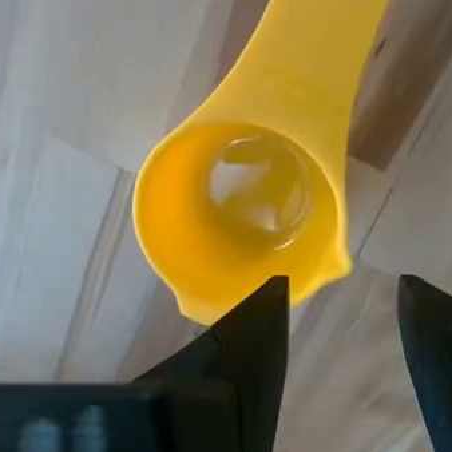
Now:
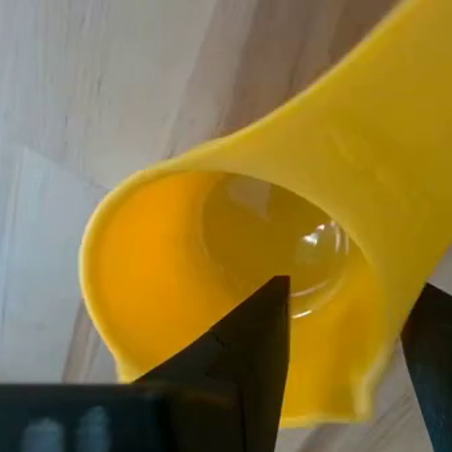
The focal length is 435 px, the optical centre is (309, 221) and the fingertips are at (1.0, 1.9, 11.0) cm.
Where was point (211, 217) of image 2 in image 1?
[215, 175]
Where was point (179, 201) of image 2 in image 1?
[196, 158]
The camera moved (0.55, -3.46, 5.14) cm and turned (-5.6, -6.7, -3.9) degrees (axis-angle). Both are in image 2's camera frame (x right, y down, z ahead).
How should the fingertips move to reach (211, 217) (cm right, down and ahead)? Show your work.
Match in image 1: (215, 175)
Lens distortion: small
With the camera's turn undone = (215, 175) rotated by (5.6, 6.7, 3.9) degrees = (271, 128)
Disparity in y = 128 - 217 = -89 px
Pixels from centre = 128 - 221 = -93 px
Depth = (focal length * move down - pixels from centre * move ahead) / disparity = (435 * (-3.46) - (-93) * 5.14) / (-89) = (-1505.1 - (-478.02)) / (-89) = -1027.08 / (-89) = 11.5 cm
Right of the camera = (x - centre x) * depth / focal length = (211 - 309) * 11.5 / 435 = -2.6 cm
Down from the camera = (y - centre y) * depth / focal length = (217 - 221) * 11.5 / 435 = -0.1 cm
Offset = (right, down, depth) - fingertips = (-2.6, -0.1, 11.5) - (1.0, 1.9, 11.0) = (-3.6, -2.0, 0.5) cm
Between the fingers? maybe
